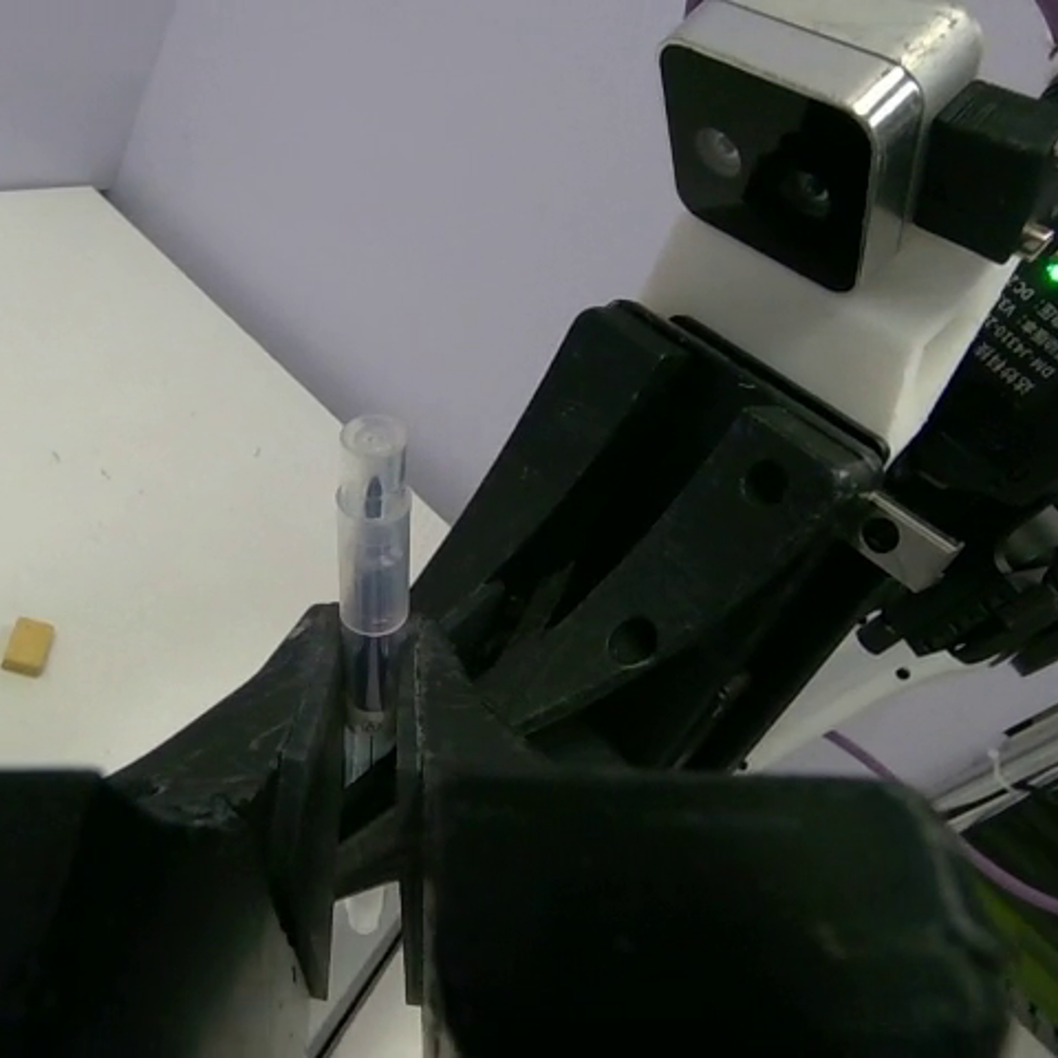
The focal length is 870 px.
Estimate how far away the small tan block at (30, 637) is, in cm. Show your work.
Actual size ≈ 3.4 cm
Edges: (21, 672), (36, 619)
Apparent size = √((36 − 21)² + (672 − 619)²) = 55 px
Distance = focal length × actual size / apparent size = 870 × 3.4 / 55 = 53.8 cm
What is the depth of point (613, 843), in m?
0.032
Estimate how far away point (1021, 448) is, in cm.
19.0
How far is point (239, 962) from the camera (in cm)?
6.5
